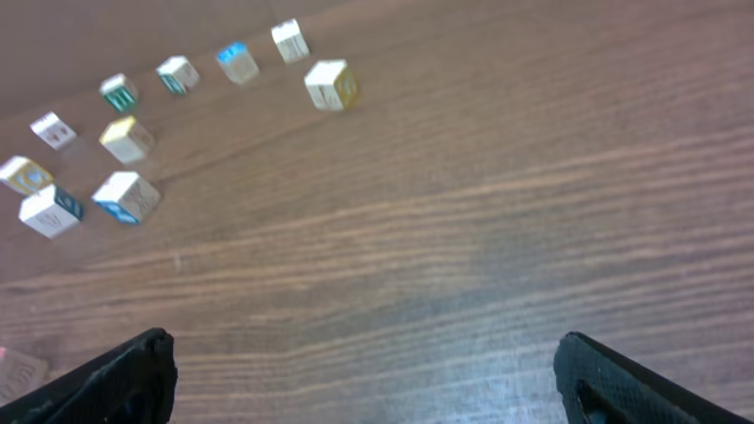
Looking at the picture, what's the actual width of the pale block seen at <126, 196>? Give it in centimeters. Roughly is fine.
4 centimeters
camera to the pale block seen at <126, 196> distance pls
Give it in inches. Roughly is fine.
12 inches
